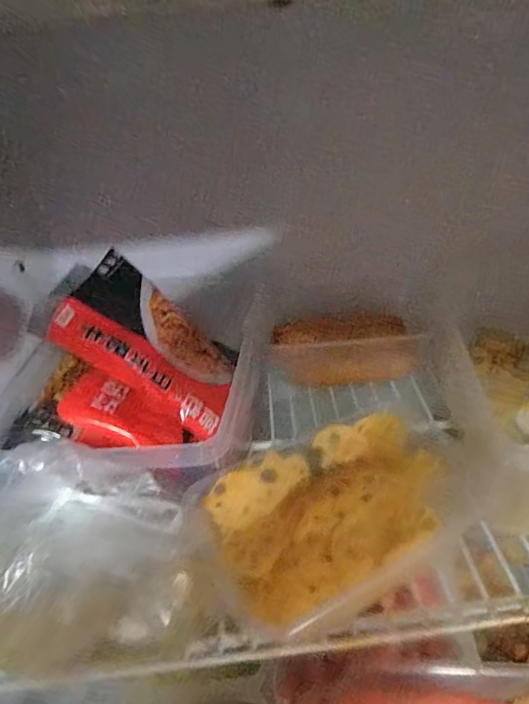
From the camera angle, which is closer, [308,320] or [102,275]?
[102,275]

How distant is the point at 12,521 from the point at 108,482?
0.192ft

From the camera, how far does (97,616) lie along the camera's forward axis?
0.807 ft

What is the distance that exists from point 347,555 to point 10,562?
0.192 metres

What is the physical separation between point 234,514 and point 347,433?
99 mm

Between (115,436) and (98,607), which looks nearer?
(98,607)

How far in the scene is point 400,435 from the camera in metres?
0.347

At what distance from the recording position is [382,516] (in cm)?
27.9

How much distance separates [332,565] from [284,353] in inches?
9.46

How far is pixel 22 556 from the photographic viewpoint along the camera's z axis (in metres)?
0.274

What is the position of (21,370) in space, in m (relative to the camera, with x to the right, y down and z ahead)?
(-0.216, 0.019, 0.446)

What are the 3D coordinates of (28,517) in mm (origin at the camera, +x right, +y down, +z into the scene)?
(-144, 104, 295)

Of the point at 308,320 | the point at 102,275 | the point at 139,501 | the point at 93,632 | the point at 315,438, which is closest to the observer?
the point at 93,632

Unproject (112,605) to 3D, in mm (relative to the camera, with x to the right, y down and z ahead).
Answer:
(-80, 136, 248)

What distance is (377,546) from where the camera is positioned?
26.0 cm

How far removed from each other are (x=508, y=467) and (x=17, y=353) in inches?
16.65

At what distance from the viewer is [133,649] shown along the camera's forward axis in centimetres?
24.7

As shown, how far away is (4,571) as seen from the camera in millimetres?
267

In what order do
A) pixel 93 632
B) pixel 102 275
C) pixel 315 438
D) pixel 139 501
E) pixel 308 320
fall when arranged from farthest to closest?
pixel 308 320 → pixel 102 275 → pixel 315 438 → pixel 139 501 → pixel 93 632

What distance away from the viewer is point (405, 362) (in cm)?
47.6

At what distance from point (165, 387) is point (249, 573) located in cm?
14.5

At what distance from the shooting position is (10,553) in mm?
275

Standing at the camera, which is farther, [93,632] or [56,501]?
[56,501]
